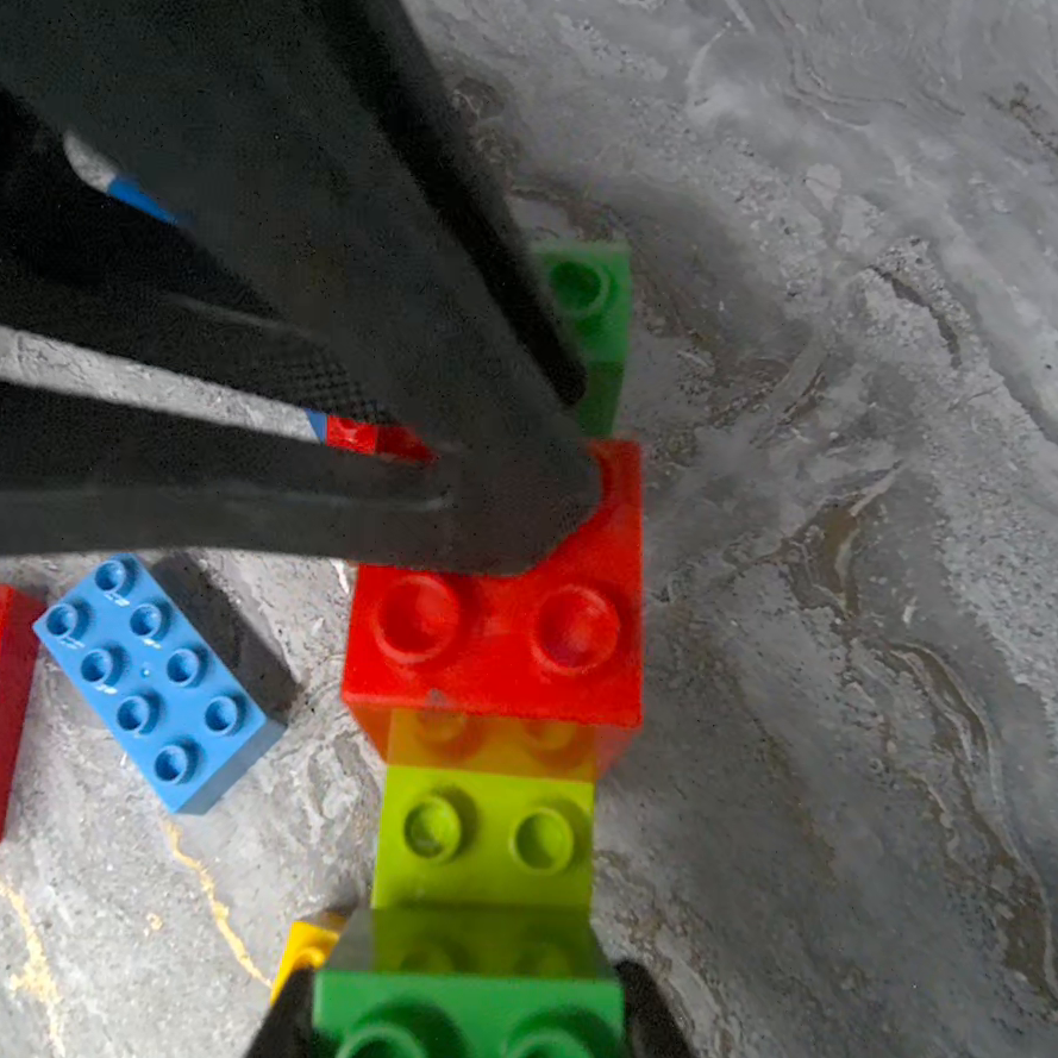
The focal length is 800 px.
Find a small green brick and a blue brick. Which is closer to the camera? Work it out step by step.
Small green brick: at (489, 839), depth ≈ 10.6 cm
Blue brick: at (187, 725), depth ≈ 20.5 cm
Compare the depths: 10.6 < 20.5
Closer to the camera: small green brick
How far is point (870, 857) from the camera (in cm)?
20.3
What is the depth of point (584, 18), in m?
0.290
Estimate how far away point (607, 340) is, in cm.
10.7
